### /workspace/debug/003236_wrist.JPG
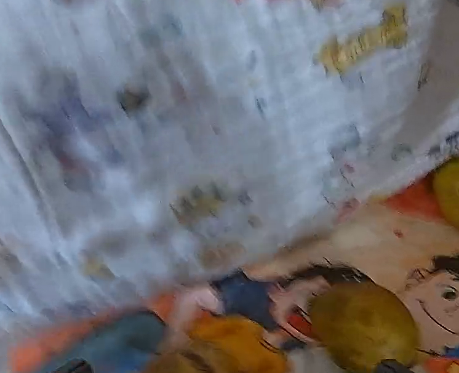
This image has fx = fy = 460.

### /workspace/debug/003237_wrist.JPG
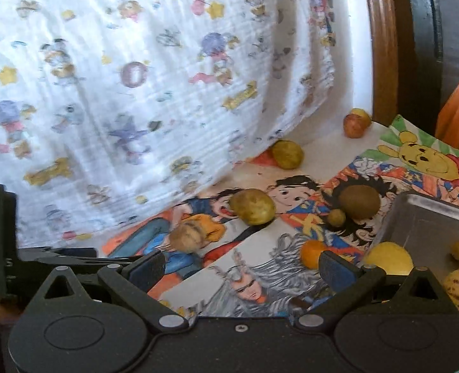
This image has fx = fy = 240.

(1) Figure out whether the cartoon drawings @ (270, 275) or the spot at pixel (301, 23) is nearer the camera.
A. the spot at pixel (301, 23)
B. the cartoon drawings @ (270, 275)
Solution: B
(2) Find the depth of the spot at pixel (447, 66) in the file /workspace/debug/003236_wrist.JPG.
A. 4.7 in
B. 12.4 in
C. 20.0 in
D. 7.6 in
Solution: B
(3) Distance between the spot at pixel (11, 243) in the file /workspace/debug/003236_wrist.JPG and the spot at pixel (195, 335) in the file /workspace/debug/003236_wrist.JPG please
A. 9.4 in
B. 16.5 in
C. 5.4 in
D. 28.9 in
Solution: C
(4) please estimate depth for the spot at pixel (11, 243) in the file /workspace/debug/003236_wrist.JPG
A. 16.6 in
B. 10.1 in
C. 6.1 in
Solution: B
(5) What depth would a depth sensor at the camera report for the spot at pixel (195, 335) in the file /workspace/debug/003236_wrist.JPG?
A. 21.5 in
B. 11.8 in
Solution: B
